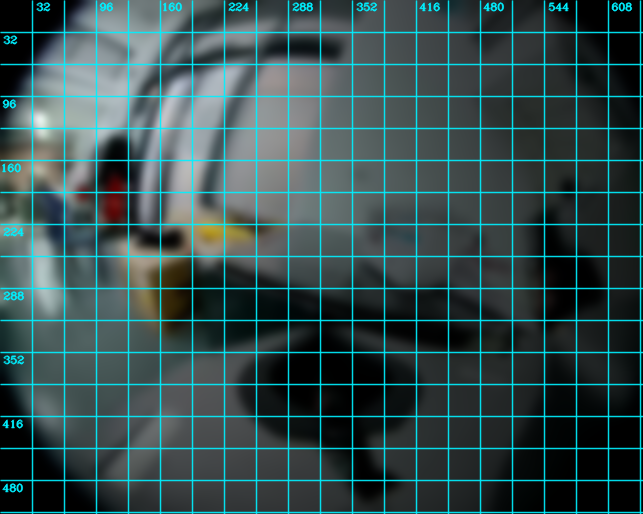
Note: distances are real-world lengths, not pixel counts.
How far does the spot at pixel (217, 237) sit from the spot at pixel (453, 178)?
1.57m.
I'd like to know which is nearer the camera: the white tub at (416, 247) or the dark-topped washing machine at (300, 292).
The dark-topped washing machine.
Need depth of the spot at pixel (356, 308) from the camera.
0.10m.
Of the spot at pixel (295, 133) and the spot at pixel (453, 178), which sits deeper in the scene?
The spot at pixel (295, 133).
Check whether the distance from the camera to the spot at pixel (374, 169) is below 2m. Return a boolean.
True
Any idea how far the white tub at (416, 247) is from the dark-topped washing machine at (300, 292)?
0.11m.
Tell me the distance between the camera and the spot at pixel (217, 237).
0.70m.
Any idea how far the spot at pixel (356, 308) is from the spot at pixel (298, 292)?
0.04m.
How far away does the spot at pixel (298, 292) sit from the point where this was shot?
0.10m.
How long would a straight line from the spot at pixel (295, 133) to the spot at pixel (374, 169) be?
0.77m.
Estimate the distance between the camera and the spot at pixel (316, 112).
1.02m.
